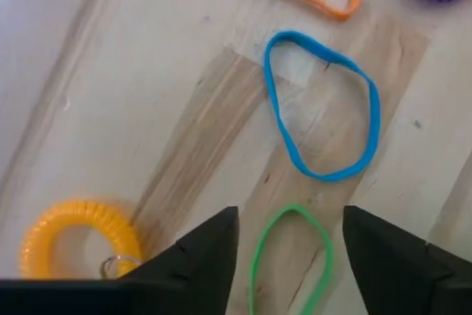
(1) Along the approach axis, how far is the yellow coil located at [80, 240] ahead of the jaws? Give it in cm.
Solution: 1.4 cm.
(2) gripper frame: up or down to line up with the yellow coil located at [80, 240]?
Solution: Down.
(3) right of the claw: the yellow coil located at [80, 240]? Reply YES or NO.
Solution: NO.
